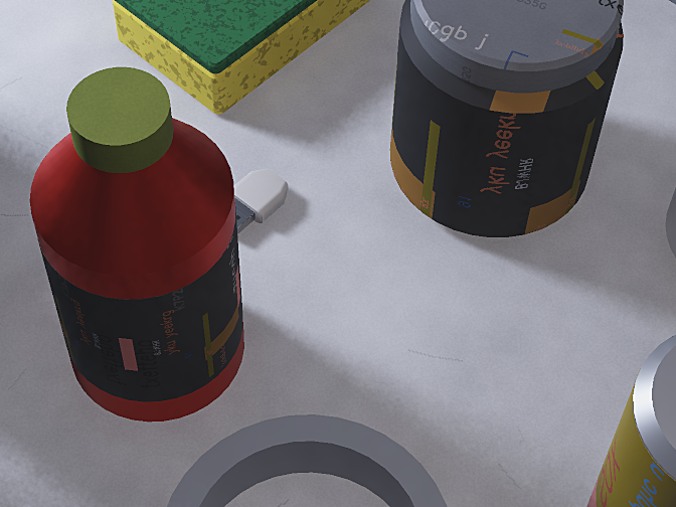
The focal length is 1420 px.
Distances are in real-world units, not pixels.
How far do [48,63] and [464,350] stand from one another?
0.220 meters

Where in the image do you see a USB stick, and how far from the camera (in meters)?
(259, 196), 0.558 meters

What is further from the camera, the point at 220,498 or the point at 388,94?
the point at 388,94

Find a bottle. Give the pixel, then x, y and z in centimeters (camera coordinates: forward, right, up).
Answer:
[141, 249], at (43.0, -5.9, 0.1)

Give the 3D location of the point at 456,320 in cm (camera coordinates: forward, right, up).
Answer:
(53.7, 4.5, -2.5)

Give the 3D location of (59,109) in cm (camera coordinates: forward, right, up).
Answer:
(59.2, -11.5, 6.0)

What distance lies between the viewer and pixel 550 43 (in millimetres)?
482

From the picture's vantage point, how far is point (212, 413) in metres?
0.513

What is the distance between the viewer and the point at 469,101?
493 mm

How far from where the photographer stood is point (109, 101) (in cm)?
41.8

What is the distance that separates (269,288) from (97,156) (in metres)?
0.143

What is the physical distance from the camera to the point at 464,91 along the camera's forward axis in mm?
493

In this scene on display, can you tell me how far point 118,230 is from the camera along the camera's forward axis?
16.84 inches

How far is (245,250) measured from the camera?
55.4cm

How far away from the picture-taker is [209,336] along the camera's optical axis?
48.0 centimetres

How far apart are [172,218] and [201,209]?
0.011 metres

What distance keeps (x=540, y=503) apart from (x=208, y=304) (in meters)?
0.137
